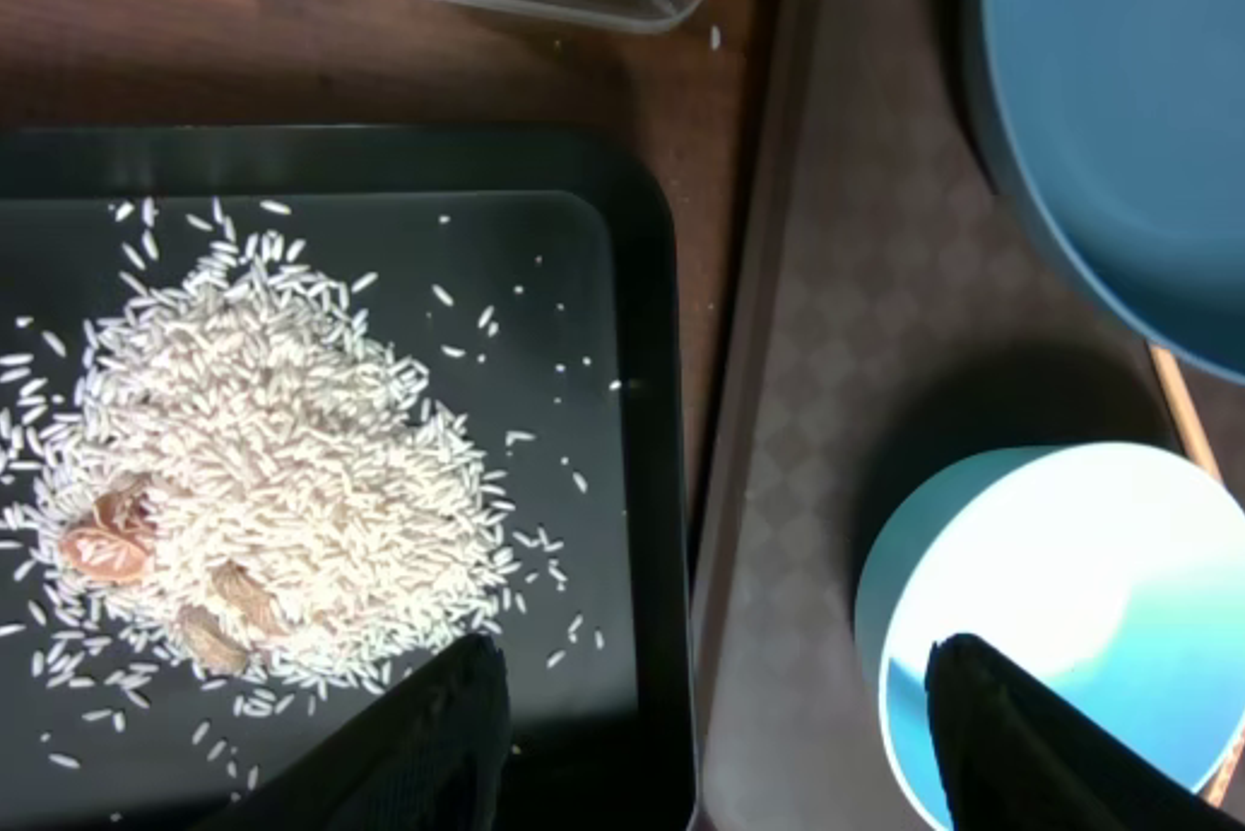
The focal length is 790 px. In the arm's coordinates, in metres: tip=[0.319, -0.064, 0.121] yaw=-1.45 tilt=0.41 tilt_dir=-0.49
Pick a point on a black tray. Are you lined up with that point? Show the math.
Black tray: at (485, 213)
Spot straight below the gripper: (600, 465)
Offset right in the image ≈ -0.029 m
Offset up in the image ≈ 0.068 m
Image right, in the arm's axes = (cos(yaw), sin(yaw)) = (cos(-1.45), sin(-1.45)) = (0.121, -0.993)
Image up, in the arm's axes = (-sin(yaw), cos(yaw)) = (0.993, 0.121)
Move = offset right × image right + offset up × image up = -0.029 × (0.121, -0.993) + 0.068 × (0.993, 0.121) = (0.064, 0.037) m
Goal = tip + move = (0.319, -0.064) + (0.064, 0.037) = (0.383, -0.027) m
Length of the move = √(0.064² + 0.037²) = 0.074 m
Lined up (within 0.02 m)? 0.074 ≥ 0.02, so no
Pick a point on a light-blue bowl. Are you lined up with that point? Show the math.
Light-blue bowl: at (1075, 552)
Spot straight below the gripper: (600, 465)
Offset right in the image ≈ 0.151 m
Offset up in the image ≈ -0.032 m
Image right, in the arm's axes = (cos(yaw), sin(yaw)) = (cos(-1.45), sin(-1.45)) = (0.121, -0.993)
Image up, in the arm's axes = (-sin(yaw), cos(yaw)) = (0.993, 0.121)
Move = offset right × image right + offset up × image up = 0.151 × (0.121, -0.993) + (-0.032) × (0.993, 0.121) = (-0.014, -0.154) m
Goal = tip + move = (0.319, -0.064) + (-0.014, -0.154) = (0.305, -0.218) m
Length of the move = √((-0.014)² + (-0.154)²) = 0.155 m
Lined up (within 0.02 m)? 0.155 ≥ 0.02, so no
